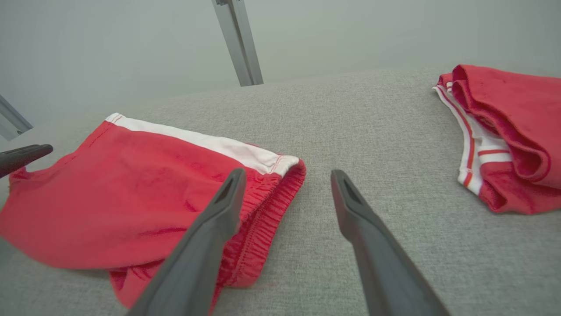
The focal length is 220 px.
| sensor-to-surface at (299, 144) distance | 0.22 metres |
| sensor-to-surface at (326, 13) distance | 0.54 metres |
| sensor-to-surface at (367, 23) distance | 0.54 metres |
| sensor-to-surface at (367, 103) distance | 0.26 metres |
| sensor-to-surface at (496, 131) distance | 0.16 metres |
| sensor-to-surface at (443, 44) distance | 0.55 metres |
